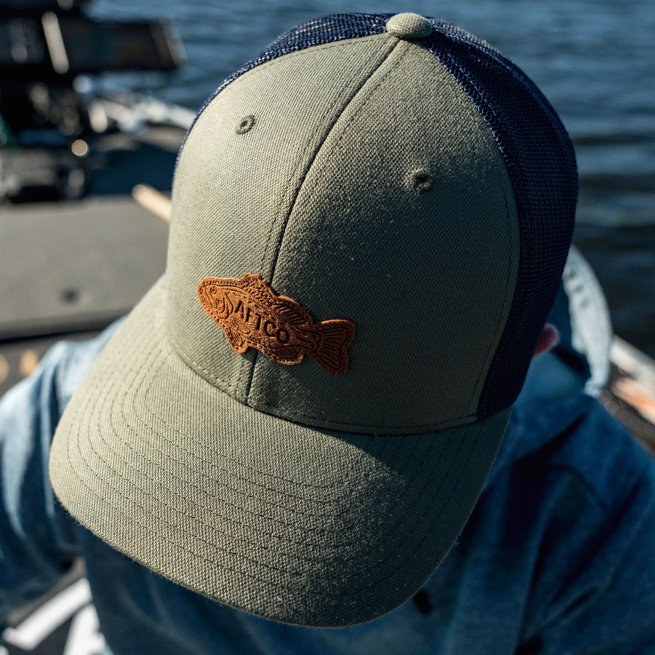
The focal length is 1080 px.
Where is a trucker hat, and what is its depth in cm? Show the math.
Pixel: (329, 321)
Edges: (201, 591), (462, 32)
Span in the image = √((462 − 201)² + (591 − 32)²) = 617 px
True span ≈ 24.1 cm
Depth = focal length × true span ÷ span in the image = 1080 × 24.1 ÷ 617 = 42.2 cm
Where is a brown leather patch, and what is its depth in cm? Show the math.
Pixel: (273, 323)
Edges: (197, 289), (347, 355)
Span in the image = √((347 − 197)² + (355 − 289)²) = 164 px
True span ≈ 6.4 cm
Depth = focal length × true span ÷ span in the image = 1080 × 6.4 ÷ 164 = 42.1 cm
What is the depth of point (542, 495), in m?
0.51
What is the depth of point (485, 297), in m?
0.41
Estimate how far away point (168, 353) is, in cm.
46.5
